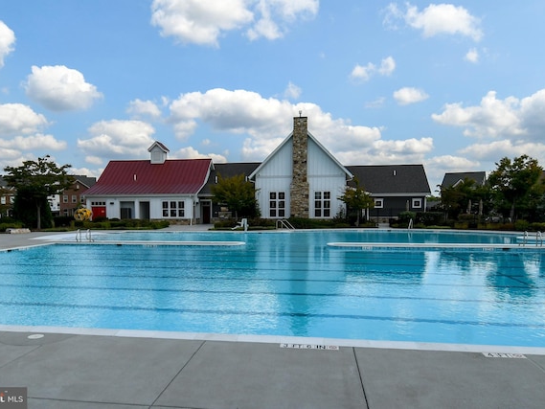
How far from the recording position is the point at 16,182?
29444 mm

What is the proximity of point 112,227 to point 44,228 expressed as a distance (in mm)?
5263

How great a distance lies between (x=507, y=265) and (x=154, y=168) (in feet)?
105

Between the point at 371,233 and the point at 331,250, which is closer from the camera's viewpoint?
the point at 331,250

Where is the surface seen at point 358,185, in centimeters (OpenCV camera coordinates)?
(681, -152, 3046)

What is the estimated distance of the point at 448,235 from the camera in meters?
25.5

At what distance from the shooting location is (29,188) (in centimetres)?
2902

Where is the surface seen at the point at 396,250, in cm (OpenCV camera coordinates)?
(560, 208, 1747)

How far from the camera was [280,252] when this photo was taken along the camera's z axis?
1685 cm

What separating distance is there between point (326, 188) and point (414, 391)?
2882 centimetres

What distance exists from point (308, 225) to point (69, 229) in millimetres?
18172

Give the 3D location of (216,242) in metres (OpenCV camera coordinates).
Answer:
(-2.74, 1.88, 18.84)

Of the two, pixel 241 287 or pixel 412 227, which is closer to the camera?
pixel 241 287

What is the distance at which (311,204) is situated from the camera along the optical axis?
105ft

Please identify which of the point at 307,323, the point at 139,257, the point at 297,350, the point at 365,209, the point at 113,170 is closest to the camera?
the point at 297,350

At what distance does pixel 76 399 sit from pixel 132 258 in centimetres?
1254

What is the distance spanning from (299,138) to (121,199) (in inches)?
674

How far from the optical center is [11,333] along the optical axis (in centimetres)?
512

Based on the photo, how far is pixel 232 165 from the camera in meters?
39.1

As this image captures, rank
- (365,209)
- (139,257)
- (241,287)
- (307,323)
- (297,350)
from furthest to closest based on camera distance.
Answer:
(365,209)
(139,257)
(241,287)
(307,323)
(297,350)

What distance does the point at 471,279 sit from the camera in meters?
11.1

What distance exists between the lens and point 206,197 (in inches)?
1393
